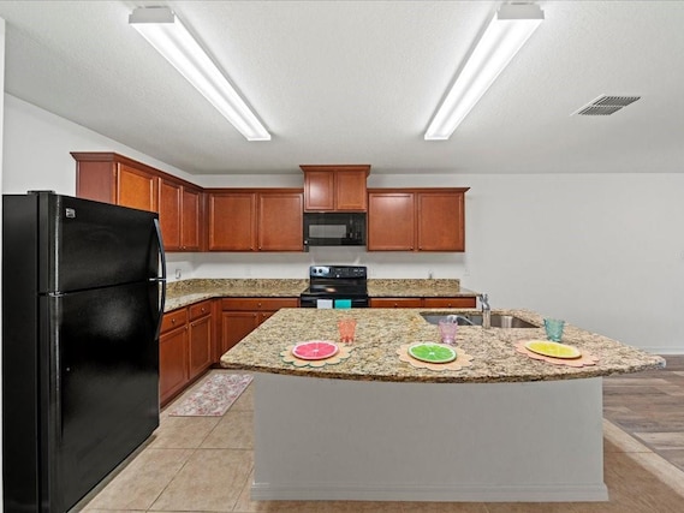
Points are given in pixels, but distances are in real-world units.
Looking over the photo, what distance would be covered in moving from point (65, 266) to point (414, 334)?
6.23ft

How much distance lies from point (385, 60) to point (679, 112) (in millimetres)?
2460

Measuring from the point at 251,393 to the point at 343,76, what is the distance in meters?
2.92

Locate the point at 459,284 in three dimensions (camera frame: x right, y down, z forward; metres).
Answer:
(1.61, 0.37, 4.60)

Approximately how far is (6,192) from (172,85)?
52.6 inches

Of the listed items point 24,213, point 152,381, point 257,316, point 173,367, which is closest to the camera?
point 24,213

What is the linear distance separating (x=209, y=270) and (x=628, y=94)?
469cm

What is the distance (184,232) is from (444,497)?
353cm

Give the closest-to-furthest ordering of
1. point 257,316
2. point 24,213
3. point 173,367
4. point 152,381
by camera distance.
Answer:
1. point 24,213
2. point 152,381
3. point 173,367
4. point 257,316

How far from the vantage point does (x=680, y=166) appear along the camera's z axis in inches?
162

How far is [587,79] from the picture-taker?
81.4 inches

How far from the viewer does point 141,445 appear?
2531mm

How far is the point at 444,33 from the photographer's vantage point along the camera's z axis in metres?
1.66

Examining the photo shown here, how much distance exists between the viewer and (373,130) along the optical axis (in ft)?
9.78

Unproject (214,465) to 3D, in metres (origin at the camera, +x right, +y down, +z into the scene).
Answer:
(-0.83, 1.37, 2.29)

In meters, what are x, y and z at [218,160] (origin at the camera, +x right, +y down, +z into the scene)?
(-1.42, -1.11, 4.03)

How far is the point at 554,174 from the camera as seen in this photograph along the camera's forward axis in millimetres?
4547

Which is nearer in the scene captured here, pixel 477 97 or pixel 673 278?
pixel 477 97

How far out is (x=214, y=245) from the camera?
4.44 metres

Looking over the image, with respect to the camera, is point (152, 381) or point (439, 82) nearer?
point (439, 82)

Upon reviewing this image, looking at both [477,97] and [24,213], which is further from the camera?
[477,97]

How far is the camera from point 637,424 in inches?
105

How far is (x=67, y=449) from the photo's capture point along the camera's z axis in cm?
184
